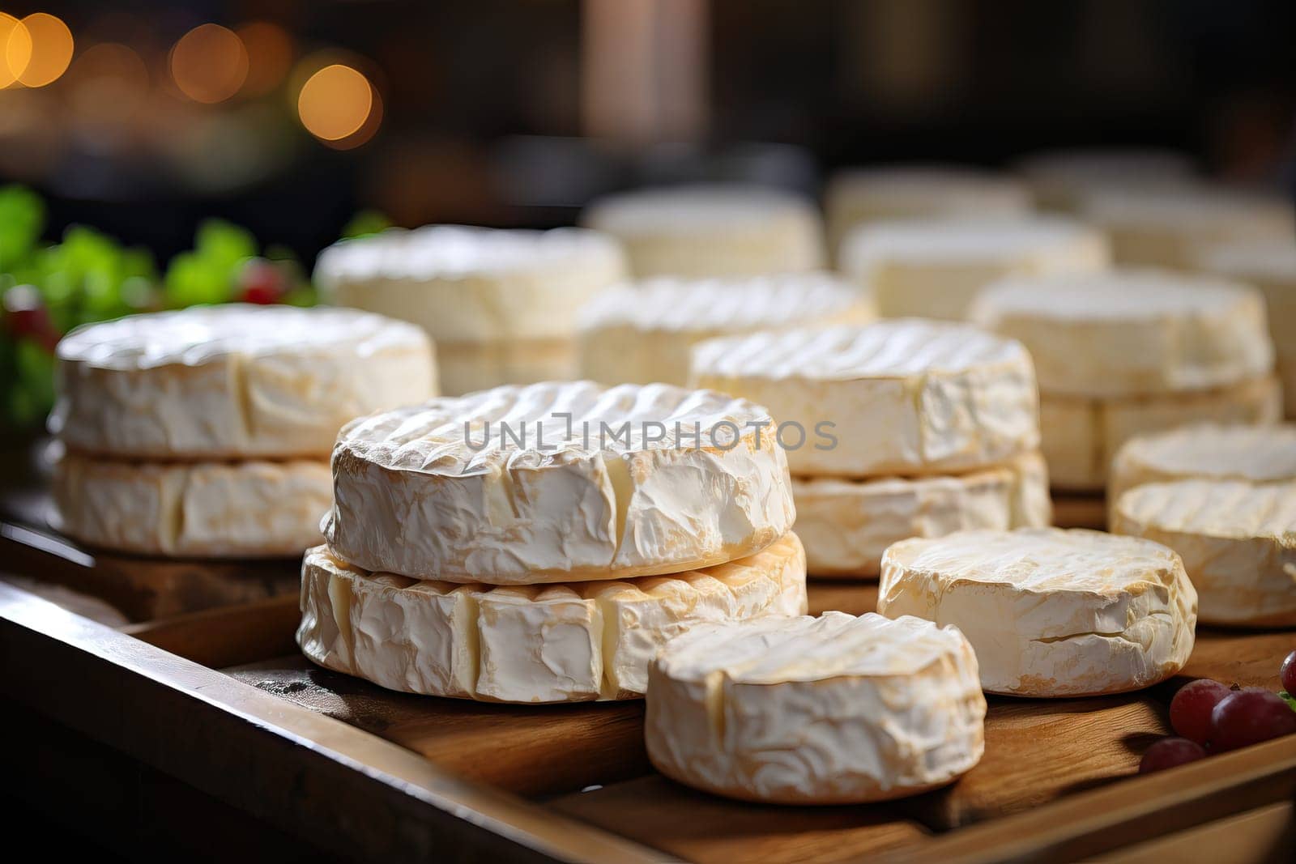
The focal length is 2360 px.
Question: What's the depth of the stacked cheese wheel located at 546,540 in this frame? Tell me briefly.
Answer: Approximately 21.6 in.

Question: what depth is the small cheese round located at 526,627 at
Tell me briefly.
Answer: The small cheese round located at 526,627 sits about 21.7 in away.

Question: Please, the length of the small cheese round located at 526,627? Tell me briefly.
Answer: close to 4.7 in

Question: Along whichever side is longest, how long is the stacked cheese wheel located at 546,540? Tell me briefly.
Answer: It's 4.6 in long.

